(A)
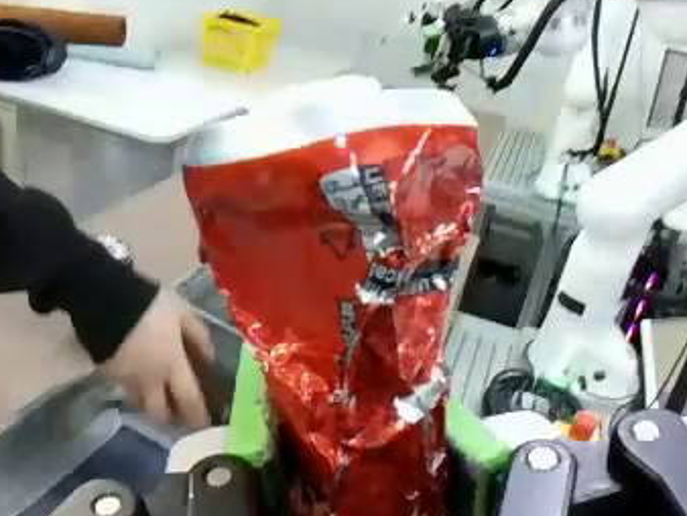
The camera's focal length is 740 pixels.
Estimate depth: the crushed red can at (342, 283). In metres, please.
~0.12 m

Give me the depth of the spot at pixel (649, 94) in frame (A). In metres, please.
~2.87 m

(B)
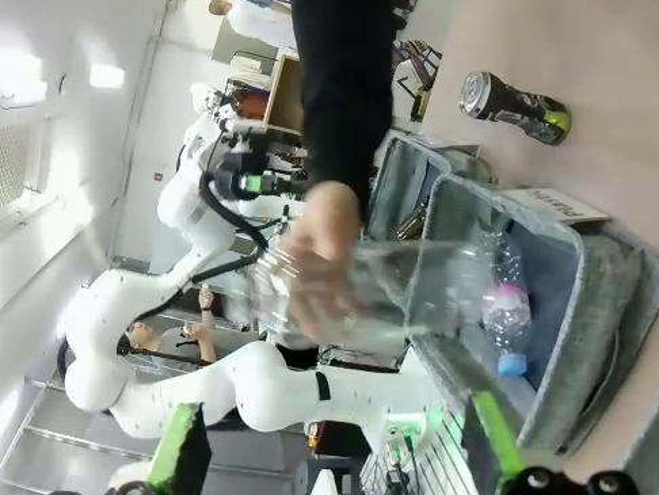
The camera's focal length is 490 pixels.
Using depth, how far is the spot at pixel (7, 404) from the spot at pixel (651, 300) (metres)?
~3.97 m

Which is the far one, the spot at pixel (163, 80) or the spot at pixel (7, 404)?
The spot at pixel (163, 80)

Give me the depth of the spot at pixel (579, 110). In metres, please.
~0.50 m

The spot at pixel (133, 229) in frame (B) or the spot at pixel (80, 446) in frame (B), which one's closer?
The spot at pixel (80, 446) in frame (B)

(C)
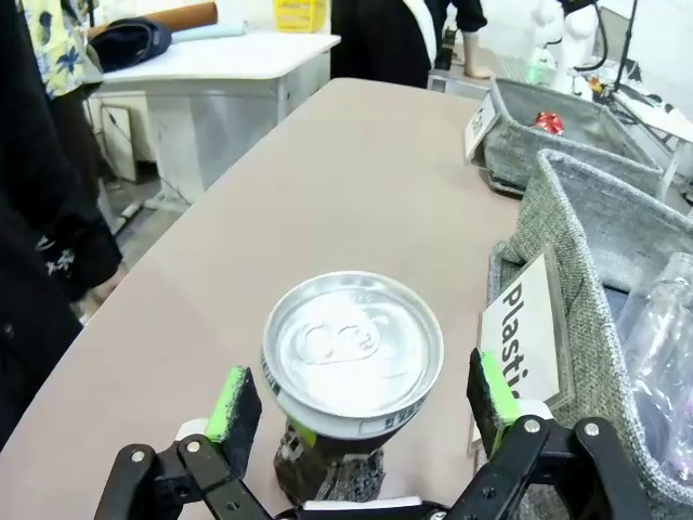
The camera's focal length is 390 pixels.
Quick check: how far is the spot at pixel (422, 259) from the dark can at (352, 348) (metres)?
~0.24 m

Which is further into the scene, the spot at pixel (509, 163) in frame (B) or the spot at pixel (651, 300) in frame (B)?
The spot at pixel (509, 163) in frame (B)

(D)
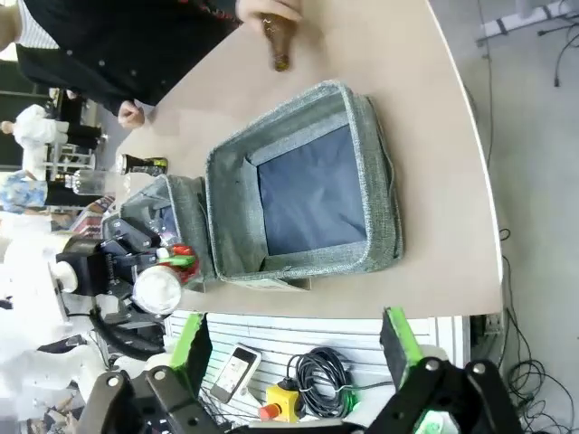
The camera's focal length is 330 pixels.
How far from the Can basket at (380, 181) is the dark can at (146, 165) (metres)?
~0.64 m

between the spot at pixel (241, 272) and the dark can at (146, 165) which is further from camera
The dark can at (146, 165)

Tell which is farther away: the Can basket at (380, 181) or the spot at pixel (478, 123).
The spot at pixel (478, 123)

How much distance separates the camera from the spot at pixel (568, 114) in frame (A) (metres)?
~2.15 m

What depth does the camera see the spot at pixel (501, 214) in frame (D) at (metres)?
~0.97 m

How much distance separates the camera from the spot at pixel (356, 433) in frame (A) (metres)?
~0.12 m

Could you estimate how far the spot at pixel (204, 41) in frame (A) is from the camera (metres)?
~2.68 m

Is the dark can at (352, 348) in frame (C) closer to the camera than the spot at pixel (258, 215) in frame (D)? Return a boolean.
True

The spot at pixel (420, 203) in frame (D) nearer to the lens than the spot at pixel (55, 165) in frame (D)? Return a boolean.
True

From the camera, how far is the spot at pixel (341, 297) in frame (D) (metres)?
~0.45 m

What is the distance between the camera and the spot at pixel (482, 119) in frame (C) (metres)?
~0.49 m

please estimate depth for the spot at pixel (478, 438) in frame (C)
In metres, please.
~0.21 m

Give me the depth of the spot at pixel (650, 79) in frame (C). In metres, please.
~1.96 m

